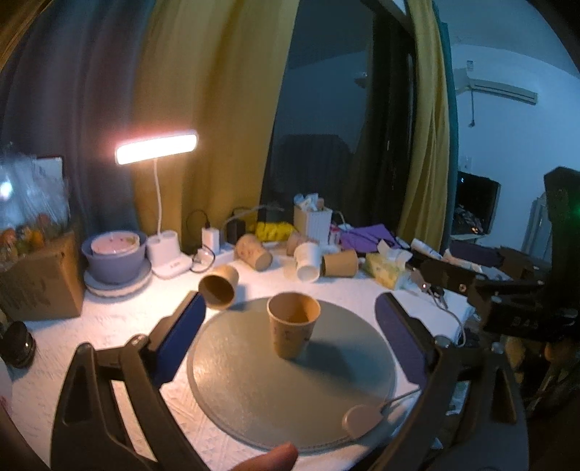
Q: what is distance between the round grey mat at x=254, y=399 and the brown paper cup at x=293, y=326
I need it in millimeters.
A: About 114 millimeters.
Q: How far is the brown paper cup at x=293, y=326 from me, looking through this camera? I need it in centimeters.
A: About 26.5 centimeters.
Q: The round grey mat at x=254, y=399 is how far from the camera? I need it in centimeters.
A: About 22.8 centimeters.
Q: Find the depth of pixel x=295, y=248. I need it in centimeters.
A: About 58.0 centimeters.
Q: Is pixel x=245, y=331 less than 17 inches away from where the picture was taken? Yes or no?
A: Yes.
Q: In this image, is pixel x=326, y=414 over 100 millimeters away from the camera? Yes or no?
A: Yes.
